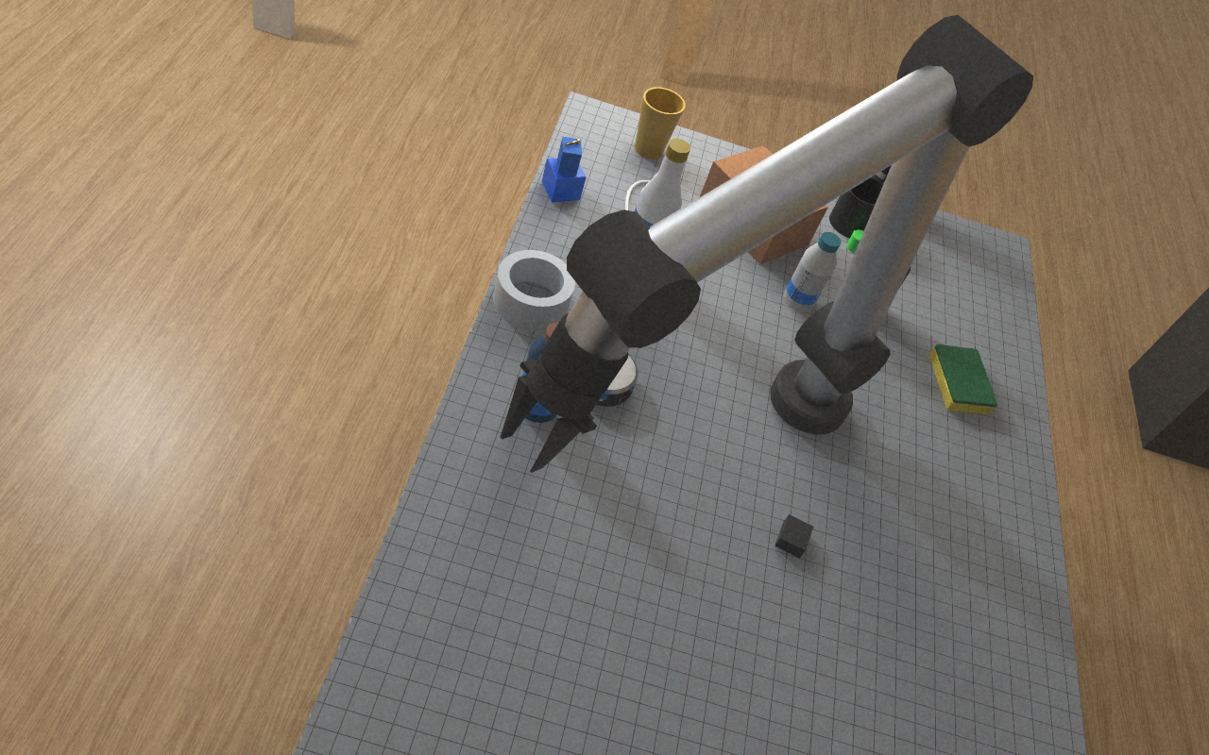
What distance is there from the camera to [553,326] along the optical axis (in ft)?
3.99

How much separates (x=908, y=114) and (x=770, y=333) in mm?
600

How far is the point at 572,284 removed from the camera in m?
1.40

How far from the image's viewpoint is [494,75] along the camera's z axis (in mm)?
2840

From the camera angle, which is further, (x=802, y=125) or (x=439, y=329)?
(x=802, y=125)

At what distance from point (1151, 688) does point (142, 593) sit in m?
1.92

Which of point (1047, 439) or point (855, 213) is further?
point (855, 213)

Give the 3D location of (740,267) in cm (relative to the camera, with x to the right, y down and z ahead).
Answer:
(20.9, -17.0, 157.7)

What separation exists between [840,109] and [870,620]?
224.0 cm

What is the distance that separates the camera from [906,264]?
3.783ft

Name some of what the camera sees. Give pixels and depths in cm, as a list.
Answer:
- sponge (962, 379): 149.2 cm
- cup (657, 121): 162.9 cm

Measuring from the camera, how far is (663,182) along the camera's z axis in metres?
1.38

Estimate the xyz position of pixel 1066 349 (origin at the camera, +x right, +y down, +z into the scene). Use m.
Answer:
(1.200, -0.072, 2.647)

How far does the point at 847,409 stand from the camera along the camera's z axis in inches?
54.72

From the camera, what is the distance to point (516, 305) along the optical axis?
137.0cm

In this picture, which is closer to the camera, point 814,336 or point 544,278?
point 814,336

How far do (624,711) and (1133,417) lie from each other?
1.96 m

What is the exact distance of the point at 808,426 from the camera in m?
1.38
